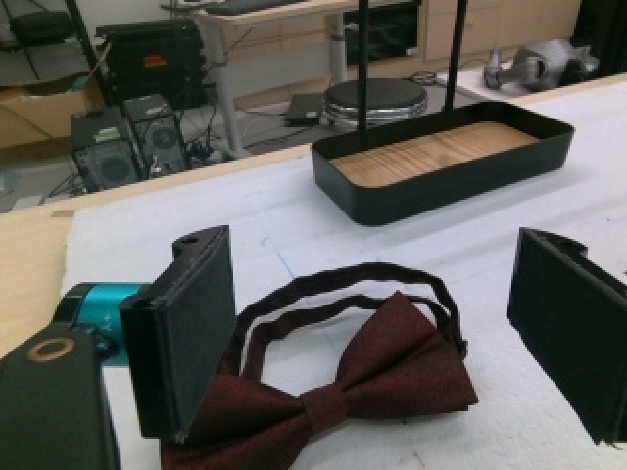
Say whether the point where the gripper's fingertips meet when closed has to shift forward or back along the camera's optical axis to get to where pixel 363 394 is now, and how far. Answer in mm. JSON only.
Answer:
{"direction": "forward", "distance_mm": 51}

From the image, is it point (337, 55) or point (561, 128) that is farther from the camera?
point (337, 55)

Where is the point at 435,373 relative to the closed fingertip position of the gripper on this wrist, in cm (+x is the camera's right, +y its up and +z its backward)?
(3.6, -4.9, -5.9)

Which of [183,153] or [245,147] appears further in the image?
[245,147]

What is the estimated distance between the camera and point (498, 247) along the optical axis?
26.1 centimetres

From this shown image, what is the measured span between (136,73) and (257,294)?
258.1 cm

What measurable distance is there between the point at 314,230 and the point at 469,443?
16.8 cm

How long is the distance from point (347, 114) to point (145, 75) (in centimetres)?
176.2

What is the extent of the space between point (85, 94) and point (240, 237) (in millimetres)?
2182

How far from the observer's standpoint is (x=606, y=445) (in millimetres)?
157

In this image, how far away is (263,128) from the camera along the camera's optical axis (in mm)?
2294

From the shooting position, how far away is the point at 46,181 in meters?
1.937

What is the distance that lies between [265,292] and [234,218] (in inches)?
3.52

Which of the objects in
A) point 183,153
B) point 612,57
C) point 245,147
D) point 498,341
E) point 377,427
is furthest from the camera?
point 245,147

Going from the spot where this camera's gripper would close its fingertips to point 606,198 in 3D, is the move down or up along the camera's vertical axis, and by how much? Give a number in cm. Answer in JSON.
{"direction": "up", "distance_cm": 3.4}

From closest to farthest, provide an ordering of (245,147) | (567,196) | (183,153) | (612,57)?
(567,196), (612,57), (183,153), (245,147)

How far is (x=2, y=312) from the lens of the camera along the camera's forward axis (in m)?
0.278

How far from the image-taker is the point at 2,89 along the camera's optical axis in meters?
2.234

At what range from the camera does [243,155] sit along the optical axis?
6.177ft

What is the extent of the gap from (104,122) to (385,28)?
1.952 m

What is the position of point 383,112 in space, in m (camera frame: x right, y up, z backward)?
(0.187, 0.327, -1.128)

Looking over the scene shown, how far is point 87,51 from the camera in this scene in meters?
2.346

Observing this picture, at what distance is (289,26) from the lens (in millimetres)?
2286

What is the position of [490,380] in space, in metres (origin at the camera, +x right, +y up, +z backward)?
(0.078, -0.065, -0.184)

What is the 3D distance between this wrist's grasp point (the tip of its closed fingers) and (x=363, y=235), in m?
0.172

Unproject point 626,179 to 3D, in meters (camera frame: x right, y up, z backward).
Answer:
(0.242, 0.043, -0.316)

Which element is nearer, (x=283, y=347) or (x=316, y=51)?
(x=283, y=347)
